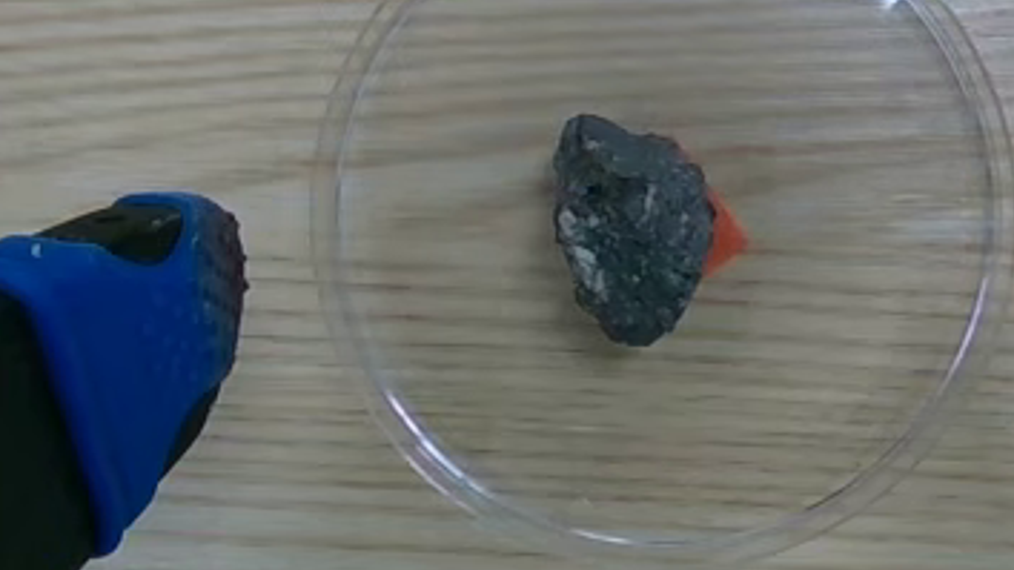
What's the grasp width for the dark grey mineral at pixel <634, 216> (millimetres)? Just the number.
20

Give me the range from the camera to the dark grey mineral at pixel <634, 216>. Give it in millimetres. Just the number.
142

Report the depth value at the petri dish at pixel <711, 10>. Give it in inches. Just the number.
6.0

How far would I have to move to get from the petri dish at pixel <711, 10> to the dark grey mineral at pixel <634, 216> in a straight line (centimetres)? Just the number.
3.2

